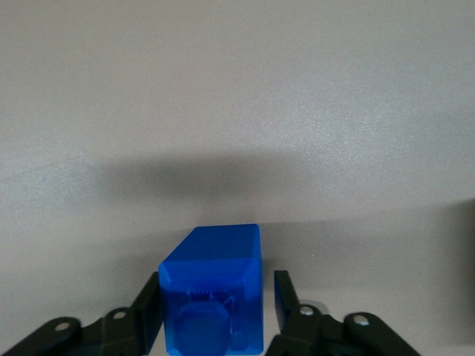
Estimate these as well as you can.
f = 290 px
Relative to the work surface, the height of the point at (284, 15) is 0.0 centimetres.
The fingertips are 4.3 centimetres off the work surface.
